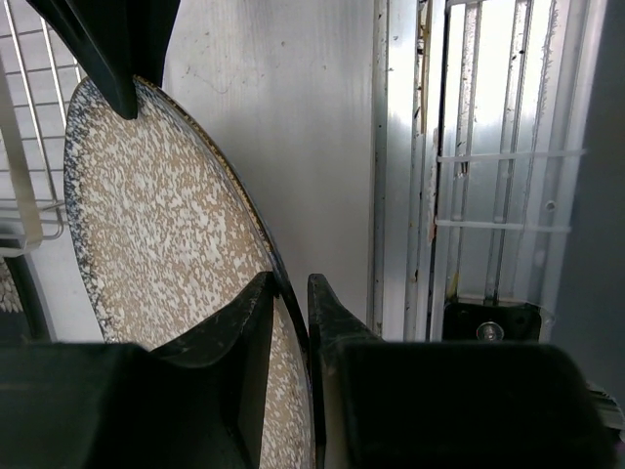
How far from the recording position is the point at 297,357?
0.151m

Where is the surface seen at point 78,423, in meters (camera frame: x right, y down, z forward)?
(-0.018, 0.015, 0.030)

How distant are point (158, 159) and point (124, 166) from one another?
0.125 feet

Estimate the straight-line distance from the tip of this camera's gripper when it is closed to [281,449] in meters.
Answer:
0.091

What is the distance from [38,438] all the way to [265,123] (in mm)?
298

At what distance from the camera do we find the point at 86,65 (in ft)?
0.531

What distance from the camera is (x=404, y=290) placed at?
0.310 m

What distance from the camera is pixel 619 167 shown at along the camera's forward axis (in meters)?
0.251

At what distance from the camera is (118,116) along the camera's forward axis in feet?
0.666

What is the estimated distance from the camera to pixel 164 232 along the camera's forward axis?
213 millimetres

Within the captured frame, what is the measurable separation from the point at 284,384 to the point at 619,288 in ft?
0.845

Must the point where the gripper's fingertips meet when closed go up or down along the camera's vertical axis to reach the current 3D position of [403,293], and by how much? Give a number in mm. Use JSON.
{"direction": "down", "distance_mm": 28}

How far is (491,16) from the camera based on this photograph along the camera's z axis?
0.242 metres

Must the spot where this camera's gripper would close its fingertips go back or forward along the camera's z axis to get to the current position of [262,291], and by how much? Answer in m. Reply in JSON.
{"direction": "back", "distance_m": 0.031}

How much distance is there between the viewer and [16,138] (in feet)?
0.849

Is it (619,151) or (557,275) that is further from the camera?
(557,275)

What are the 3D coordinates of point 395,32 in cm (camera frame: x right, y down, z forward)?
(6.3, -14.1, 26.2)

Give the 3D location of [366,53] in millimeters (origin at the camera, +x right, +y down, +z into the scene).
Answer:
(44, -133, 274)

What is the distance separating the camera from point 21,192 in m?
0.271

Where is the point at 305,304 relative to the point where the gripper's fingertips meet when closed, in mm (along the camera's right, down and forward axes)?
(5, 43, 196)

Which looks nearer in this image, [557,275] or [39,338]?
[557,275]

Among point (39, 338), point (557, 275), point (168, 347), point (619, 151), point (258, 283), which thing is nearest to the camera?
point (168, 347)

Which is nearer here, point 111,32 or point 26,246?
point 111,32

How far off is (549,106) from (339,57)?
14.6 centimetres

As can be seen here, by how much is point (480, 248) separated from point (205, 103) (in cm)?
25.1

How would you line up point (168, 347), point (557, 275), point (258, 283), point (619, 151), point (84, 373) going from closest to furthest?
point (84, 373), point (168, 347), point (258, 283), point (619, 151), point (557, 275)

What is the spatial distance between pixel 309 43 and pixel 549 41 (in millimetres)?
158
